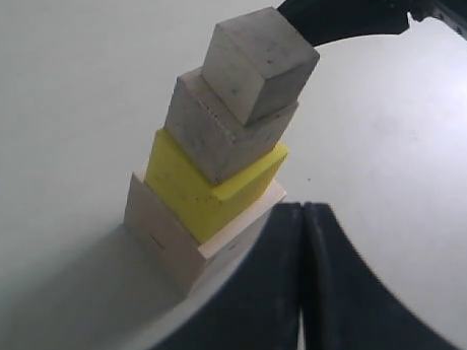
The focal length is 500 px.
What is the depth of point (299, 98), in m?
0.545
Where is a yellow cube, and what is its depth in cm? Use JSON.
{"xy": [205, 206], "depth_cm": 29.9}
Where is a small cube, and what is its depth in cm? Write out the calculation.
Pixel: (259, 61)
Endpoints: (221, 98), (293, 26)
Size in the image = sqrt((293 - 221)^2 + (98 - 26)^2) = 102 px
Physical size ≈ 5.3 cm
Depth = focal length * physical size / size in the image = 500 * 5.3 / 102 = 26.0 cm
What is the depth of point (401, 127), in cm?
57.1
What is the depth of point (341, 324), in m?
0.069
